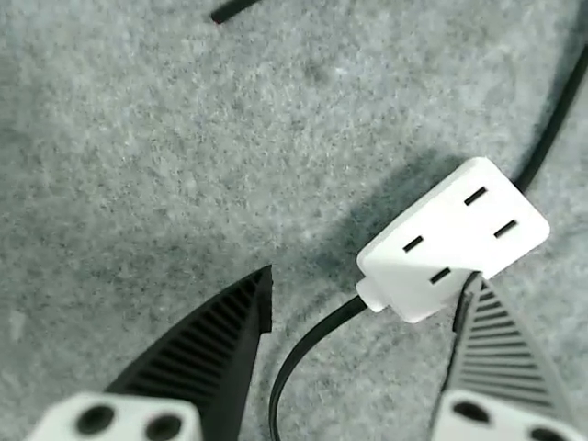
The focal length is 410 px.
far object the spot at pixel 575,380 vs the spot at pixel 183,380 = spot at pixel 575,380
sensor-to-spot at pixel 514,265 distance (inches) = 4.7
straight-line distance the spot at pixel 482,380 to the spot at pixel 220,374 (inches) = 2.1
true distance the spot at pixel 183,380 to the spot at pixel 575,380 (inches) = 4.8
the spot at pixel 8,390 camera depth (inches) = 6.1
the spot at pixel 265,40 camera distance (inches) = 4.0
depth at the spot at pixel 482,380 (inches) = 3.2
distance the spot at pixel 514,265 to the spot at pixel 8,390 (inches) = 7.1
